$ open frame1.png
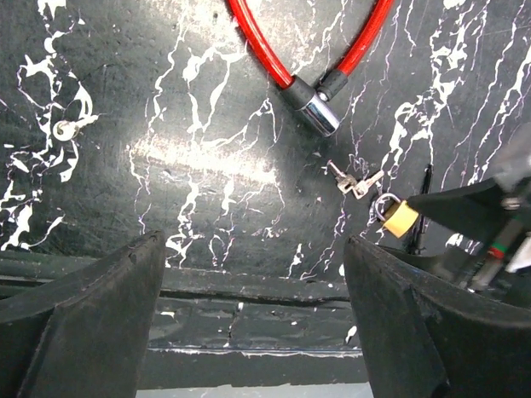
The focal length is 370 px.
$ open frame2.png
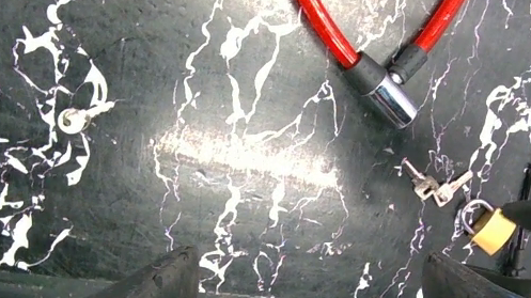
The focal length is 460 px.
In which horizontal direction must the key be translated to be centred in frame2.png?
Left.
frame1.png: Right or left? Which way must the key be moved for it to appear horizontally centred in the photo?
Left.
